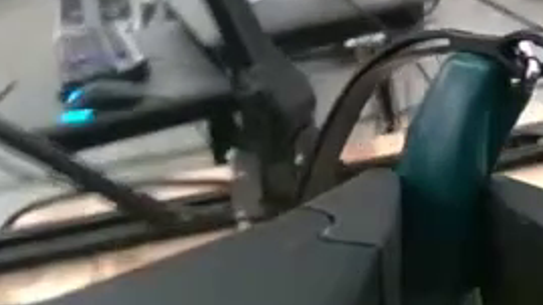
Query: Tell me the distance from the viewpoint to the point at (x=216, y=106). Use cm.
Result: 110
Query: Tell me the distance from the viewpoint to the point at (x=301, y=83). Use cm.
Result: 77
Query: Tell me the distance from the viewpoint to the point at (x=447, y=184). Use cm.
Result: 9
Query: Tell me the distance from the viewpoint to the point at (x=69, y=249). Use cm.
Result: 82
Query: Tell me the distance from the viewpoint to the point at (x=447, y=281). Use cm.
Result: 9
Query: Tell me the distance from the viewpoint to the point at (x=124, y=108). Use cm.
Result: 108
